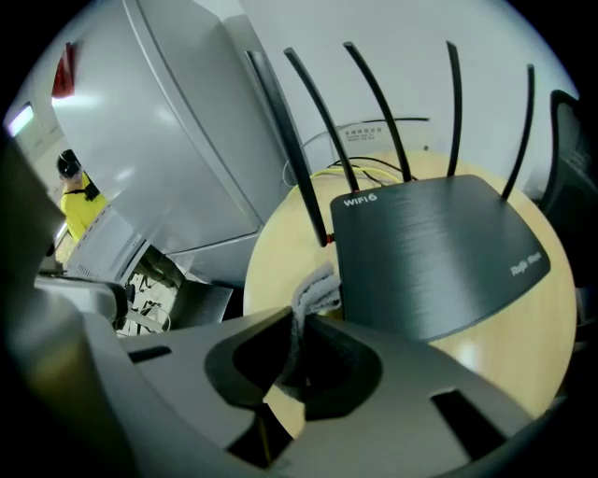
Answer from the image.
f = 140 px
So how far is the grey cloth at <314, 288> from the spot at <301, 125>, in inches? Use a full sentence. Measured point to point, the grey cloth at <314, 288> and the spot at <301, 125> are 19.0 inches apart.
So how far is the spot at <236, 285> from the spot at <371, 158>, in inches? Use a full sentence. Measured point to point, the spot at <236, 285> and the spot at <371, 158> are 27.3 inches apart.
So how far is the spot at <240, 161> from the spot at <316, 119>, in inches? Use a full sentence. Measured point to point, the spot at <240, 161> and the spot at <316, 119> are 10.4 inches apart.
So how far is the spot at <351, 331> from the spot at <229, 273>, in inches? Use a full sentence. Measured point to point, the spot at <351, 331> and the spot at <229, 273> are 21.3 inches apart.
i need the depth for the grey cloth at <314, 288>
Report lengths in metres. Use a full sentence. Looking through the camera, the grey cloth at <314, 288> is about 0.105 metres away.
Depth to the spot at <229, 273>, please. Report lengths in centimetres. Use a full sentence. The spot at <229, 273> lies at roughly 51.1 centimetres from the camera.
